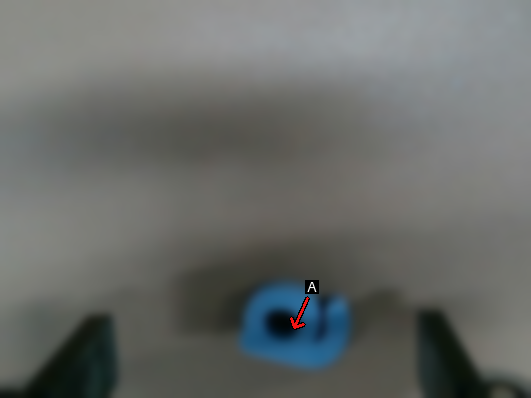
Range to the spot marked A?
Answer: About 16.5 cm.
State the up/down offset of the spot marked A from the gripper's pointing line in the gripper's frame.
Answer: Down 0.3 cm.
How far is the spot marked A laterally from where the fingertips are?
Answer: Right 0.9 cm.
